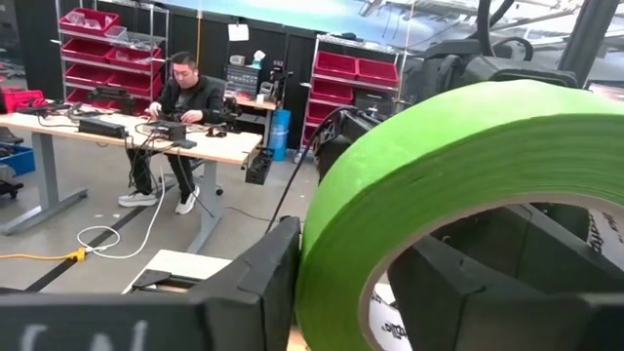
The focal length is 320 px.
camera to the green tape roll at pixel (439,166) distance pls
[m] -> It's 0.066 meters away.
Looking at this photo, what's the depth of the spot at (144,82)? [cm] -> Depth: 460.2 centimeters.
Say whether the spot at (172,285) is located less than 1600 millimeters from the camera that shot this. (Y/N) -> Y.
